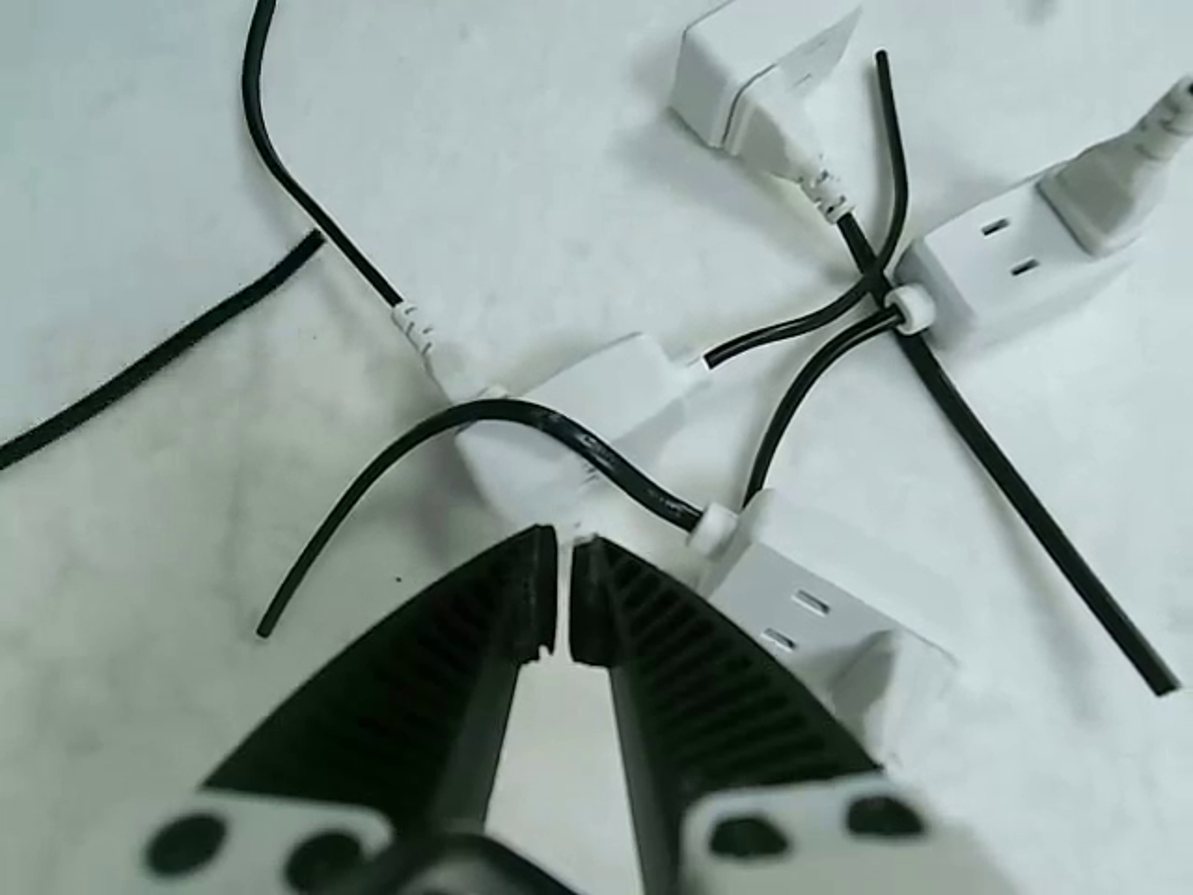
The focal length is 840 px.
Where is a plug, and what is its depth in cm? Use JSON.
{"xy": [1108, 191], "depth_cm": 18.3}
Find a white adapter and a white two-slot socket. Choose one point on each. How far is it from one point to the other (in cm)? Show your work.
White adapter: at (793, 577), depth ~ 15.9 cm
White two-slot socket: at (1003, 269), depth ~ 19.4 cm
Offset in the image plane ~ 8.6 cm
Depth offset = 19.4 - 15.9 = 3.5 cm
Straight-line distance = sqrt(offset in the image plane**2 + depth offset**2) = sqrt(8.6**2 + 3.5**2) = 9.3 cm
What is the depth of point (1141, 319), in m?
0.212
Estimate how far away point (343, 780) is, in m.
0.081
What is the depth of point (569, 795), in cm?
18.6
